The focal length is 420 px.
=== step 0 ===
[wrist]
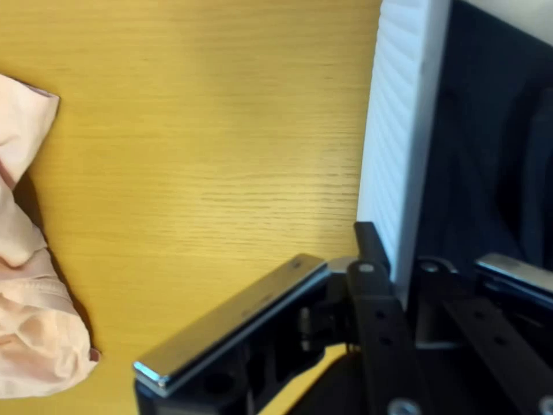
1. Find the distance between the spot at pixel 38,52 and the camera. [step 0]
About 303 mm.
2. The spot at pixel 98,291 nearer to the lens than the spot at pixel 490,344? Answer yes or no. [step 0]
No.
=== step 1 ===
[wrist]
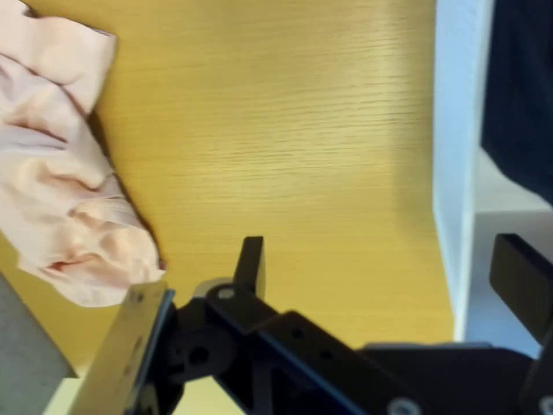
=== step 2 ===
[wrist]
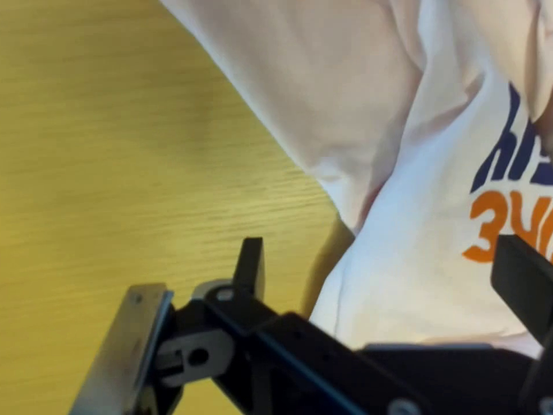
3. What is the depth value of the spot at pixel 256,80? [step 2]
About 209 mm.
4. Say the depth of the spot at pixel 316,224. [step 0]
About 326 mm.
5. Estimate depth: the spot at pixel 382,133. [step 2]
About 224 mm.
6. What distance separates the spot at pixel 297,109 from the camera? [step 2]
About 216 mm.
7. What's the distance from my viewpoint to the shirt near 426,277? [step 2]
About 249 mm.
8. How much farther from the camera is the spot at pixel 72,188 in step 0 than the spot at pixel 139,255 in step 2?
98 mm.
